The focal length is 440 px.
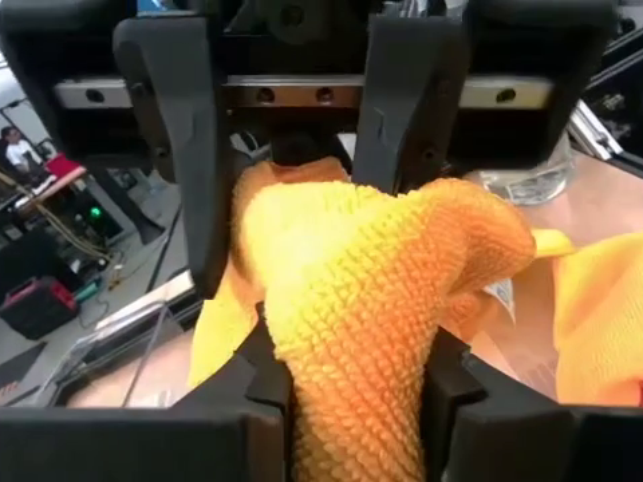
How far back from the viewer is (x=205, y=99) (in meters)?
0.12

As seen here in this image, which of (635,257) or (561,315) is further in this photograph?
(561,315)

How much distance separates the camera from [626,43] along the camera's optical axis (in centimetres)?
55.7

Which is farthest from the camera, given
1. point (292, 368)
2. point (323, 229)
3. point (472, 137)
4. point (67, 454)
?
point (472, 137)

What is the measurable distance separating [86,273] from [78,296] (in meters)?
0.41

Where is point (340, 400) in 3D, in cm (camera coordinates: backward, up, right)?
(-7.0, -2.6, 0.3)

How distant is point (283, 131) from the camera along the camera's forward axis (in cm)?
15.5

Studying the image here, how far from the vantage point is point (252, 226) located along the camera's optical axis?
10.9cm

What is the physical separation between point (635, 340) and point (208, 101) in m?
0.22

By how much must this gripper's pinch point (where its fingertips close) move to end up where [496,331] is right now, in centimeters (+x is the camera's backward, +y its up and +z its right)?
(-23.9, -5.2, 13.2)

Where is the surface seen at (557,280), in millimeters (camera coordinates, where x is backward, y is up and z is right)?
(-327, -29, 175)

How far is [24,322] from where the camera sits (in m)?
3.50

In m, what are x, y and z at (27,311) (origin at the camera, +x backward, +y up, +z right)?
(-3.474, -0.584, -2.442)

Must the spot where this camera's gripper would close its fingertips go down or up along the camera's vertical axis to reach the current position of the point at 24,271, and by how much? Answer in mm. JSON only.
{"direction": "down", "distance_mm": 249}

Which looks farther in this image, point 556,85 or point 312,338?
point 556,85

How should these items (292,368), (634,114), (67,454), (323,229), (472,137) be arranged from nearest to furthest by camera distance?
(67,454), (292,368), (323,229), (472,137), (634,114)

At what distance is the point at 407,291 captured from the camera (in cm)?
8.1

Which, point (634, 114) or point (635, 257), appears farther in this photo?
point (634, 114)

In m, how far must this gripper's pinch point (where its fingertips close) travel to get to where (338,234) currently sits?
0.03

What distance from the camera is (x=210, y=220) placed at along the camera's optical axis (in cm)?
11.3

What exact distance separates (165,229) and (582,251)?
164.13 inches

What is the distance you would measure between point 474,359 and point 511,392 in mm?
11

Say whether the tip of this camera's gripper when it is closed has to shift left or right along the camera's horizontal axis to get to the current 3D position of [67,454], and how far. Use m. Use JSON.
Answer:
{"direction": "left", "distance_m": 0.027}

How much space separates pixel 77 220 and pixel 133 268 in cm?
121.8

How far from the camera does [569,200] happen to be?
425mm

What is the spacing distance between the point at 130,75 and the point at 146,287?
3.43 m

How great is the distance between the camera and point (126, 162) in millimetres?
161
